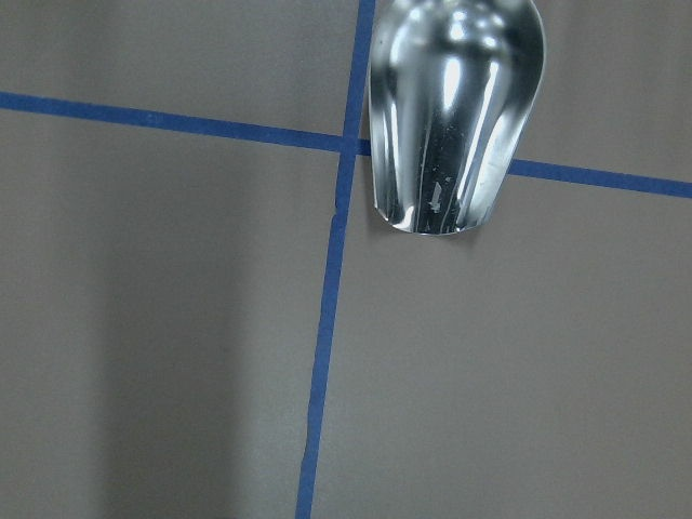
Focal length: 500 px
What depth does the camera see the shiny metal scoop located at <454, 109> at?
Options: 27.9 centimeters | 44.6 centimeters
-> 27.9 centimeters
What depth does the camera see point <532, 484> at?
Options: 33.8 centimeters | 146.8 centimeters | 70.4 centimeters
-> 33.8 centimeters
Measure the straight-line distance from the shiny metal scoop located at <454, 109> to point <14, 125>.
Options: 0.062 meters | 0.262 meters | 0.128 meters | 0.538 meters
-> 0.262 meters
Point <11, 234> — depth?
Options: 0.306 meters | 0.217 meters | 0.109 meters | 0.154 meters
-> 0.306 meters
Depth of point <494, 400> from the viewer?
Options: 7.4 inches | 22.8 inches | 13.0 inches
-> 13.0 inches
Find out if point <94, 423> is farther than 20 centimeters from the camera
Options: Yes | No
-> Yes
